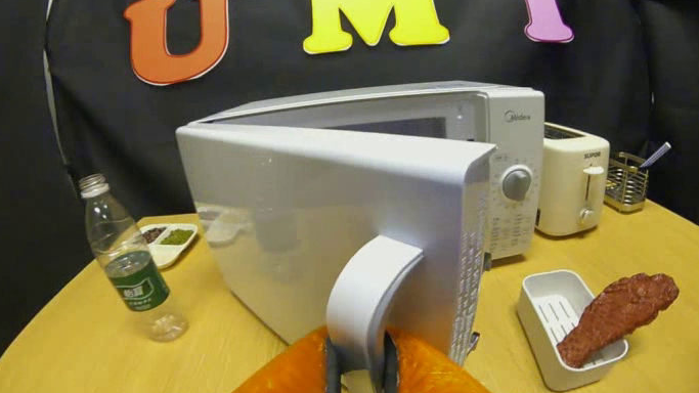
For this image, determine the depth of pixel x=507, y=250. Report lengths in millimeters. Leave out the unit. 375
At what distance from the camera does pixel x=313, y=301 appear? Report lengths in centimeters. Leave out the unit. 19.0
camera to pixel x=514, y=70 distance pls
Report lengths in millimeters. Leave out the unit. 671
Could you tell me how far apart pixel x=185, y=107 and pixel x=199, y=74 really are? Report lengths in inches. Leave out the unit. 3.6
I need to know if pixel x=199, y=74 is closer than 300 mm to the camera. Nope
